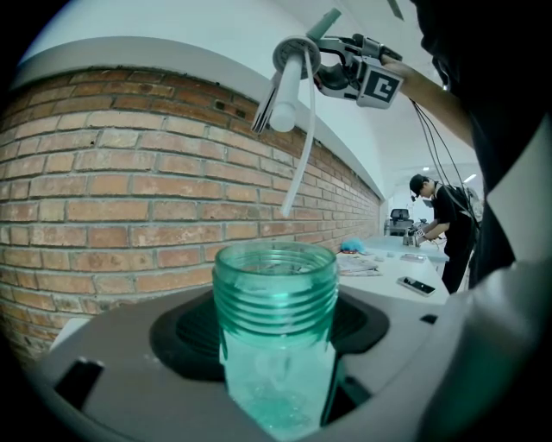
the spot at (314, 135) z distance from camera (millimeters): 580
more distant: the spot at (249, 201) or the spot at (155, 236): spot at (249, 201)
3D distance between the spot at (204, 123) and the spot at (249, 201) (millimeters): 282
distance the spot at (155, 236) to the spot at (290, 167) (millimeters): 528
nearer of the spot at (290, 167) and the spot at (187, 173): spot at (187, 173)
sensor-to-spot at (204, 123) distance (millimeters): 304
